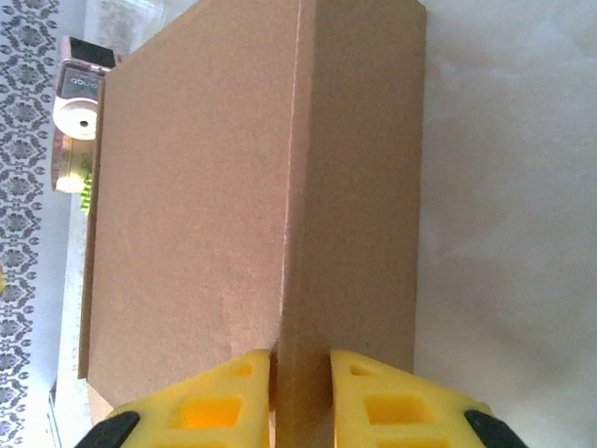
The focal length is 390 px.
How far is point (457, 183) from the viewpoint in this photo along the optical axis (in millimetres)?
110

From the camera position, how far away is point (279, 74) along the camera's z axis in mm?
92

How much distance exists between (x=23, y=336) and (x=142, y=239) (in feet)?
2.219

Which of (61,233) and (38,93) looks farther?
(61,233)

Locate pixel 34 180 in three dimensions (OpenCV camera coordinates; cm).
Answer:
(-43.9, -7.3, 63.4)

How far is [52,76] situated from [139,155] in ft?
2.057

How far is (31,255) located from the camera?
0.643 metres

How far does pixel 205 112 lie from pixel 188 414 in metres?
0.083

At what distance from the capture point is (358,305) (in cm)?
9.5

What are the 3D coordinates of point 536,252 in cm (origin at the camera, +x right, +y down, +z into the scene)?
(5.8, 0.7, 9.3)

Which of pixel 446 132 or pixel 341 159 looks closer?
pixel 341 159

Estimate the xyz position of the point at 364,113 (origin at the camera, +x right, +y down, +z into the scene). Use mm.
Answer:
(16, -27, 96)

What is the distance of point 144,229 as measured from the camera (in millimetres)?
145

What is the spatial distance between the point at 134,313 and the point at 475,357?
0.395 ft

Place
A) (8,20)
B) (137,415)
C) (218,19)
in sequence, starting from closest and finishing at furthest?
(137,415) → (218,19) → (8,20)

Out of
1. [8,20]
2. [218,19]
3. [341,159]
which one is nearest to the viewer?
[341,159]

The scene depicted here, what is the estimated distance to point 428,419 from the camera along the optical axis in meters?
0.065

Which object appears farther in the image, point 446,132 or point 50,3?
point 50,3

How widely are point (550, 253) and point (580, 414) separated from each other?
3.6 centimetres

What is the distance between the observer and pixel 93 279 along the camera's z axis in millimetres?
186

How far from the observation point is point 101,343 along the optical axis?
0.172 metres

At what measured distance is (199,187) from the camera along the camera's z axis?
0.117m

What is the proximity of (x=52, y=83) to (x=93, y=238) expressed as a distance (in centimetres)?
59.1
